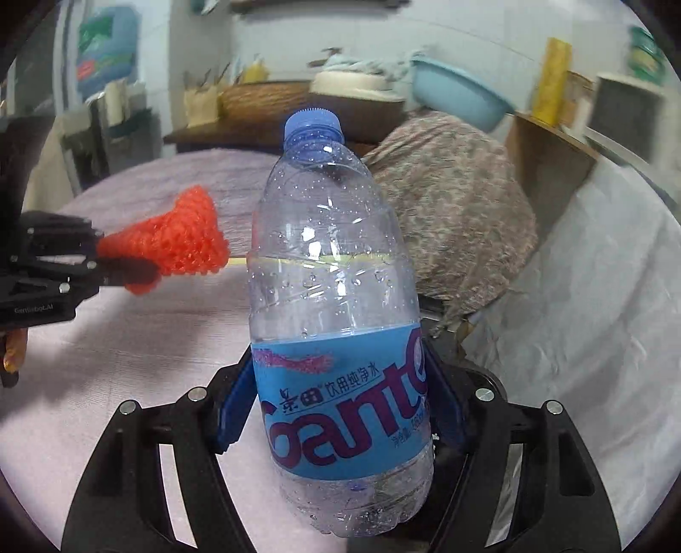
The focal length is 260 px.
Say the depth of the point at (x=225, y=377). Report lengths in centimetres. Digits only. 8.4
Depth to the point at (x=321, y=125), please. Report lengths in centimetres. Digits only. 11.7
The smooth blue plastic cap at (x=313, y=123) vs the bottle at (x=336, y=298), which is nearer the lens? bottle
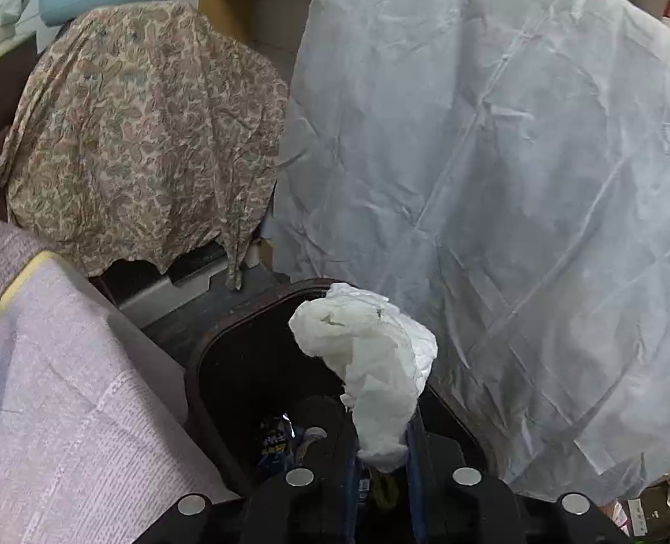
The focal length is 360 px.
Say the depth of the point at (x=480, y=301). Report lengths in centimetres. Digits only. 37.3
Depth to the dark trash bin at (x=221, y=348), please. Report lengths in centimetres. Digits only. 34.6
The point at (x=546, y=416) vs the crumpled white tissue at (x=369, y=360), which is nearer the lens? crumpled white tissue at (x=369, y=360)
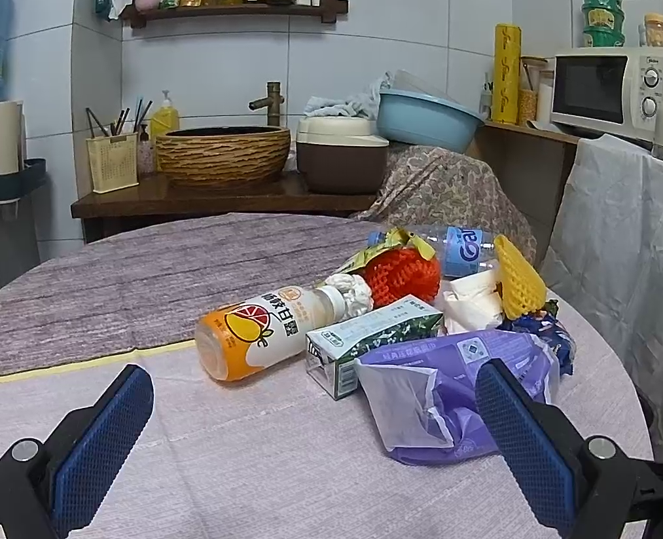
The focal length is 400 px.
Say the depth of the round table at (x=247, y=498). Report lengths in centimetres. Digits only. 22.2
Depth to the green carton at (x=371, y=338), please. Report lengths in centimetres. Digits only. 31.9
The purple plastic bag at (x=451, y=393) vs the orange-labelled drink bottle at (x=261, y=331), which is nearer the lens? purple plastic bag
